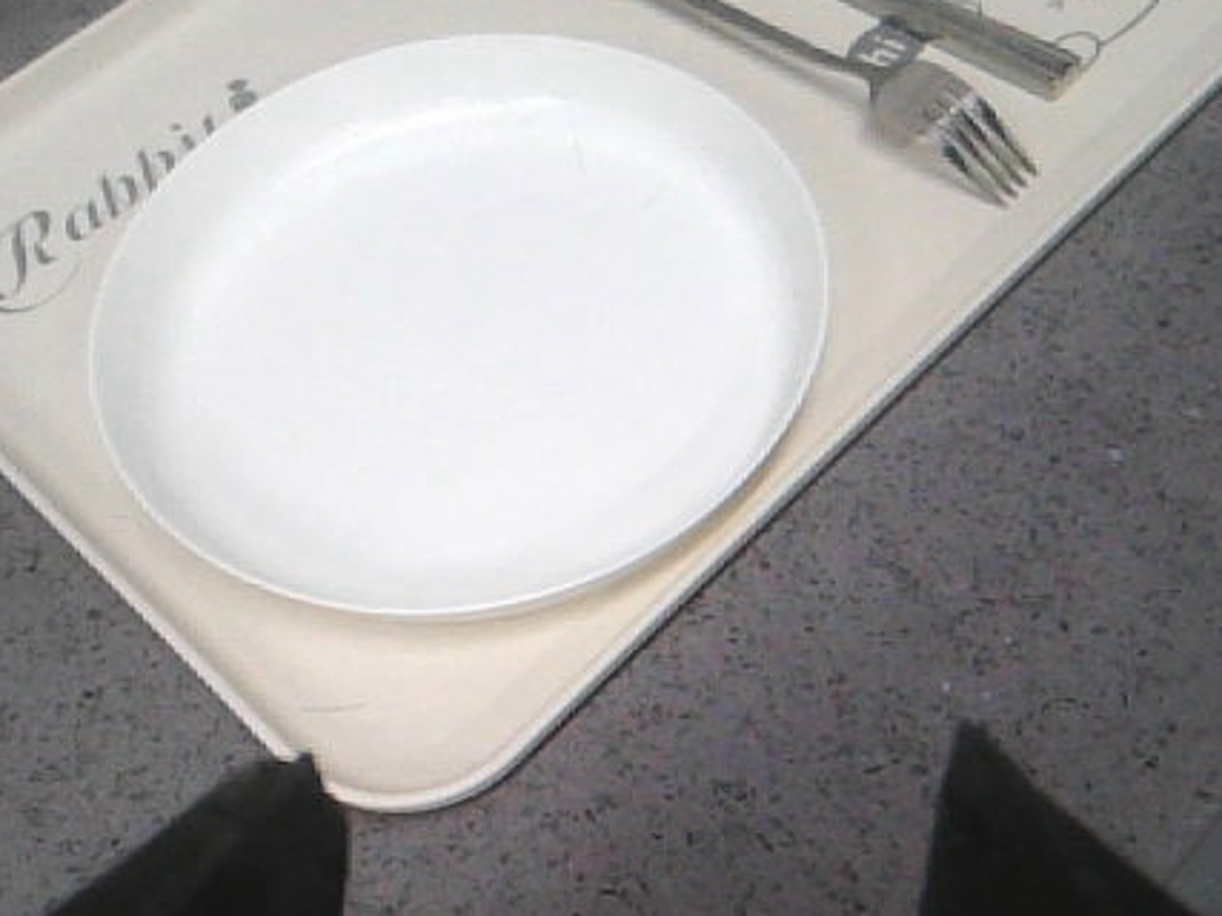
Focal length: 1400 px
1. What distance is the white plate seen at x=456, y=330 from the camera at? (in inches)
14.3 inches
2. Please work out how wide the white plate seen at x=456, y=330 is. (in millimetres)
182 millimetres
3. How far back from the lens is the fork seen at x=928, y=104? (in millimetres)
373 millimetres
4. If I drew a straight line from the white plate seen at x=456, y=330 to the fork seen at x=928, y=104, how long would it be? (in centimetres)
13.9 centimetres
